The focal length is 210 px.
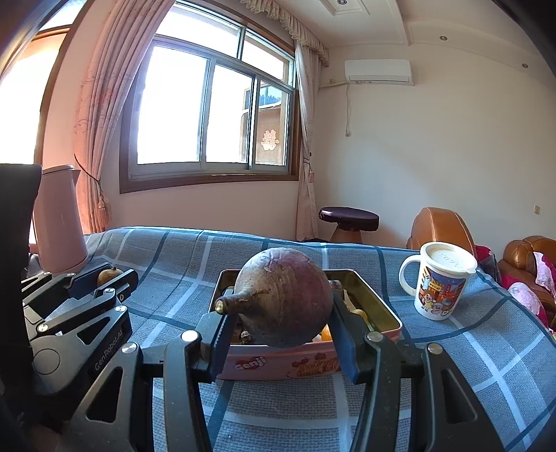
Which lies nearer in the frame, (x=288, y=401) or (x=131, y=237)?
(x=288, y=401)

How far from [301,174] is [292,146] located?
331 millimetres

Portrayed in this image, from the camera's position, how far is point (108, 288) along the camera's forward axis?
11.1cm

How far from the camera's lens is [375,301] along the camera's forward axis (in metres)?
0.24

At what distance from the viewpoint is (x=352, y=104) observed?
2052 mm

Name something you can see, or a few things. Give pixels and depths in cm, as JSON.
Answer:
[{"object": "pink tin", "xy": [278, 363], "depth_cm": 16.6}, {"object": "white lidded mug", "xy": [440, 282], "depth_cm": 22.8}, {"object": "large purple-brown round fruit", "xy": [283, 303], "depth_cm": 8.3}, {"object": "brown fruit", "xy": [108, 275], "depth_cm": 13.1}]

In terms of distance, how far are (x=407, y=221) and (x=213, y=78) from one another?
7.689ft

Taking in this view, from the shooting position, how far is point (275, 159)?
2.15m

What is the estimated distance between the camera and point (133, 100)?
0.79 metres

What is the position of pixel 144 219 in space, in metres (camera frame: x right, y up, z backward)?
(-0.810, 0.118, -1.084)

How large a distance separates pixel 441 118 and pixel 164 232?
8.575 feet

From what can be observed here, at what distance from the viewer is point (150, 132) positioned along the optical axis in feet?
3.39

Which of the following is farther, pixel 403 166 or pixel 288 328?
pixel 403 166

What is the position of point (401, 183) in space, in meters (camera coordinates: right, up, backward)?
(1.326, 0.608, -2.009)

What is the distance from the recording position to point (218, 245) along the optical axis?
37.6 cm

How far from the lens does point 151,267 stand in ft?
1.12

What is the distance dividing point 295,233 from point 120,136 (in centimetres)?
208.2

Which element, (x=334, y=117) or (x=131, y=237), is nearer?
(x=131, y=237)
